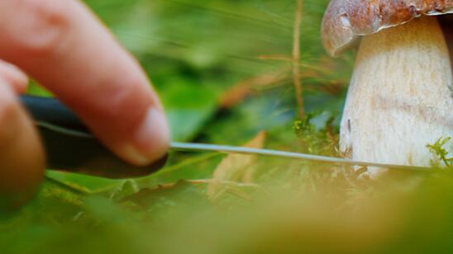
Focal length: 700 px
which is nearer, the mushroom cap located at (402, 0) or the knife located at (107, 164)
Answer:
The knife.
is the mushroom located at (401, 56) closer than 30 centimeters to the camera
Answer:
Yes.
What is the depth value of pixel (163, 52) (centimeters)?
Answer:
30.8 centimeters.
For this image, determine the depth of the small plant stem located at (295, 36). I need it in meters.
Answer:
0.216 meters.
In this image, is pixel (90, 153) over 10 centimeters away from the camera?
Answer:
Yes.
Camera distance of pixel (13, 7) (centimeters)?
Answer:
12.1 centimeters.
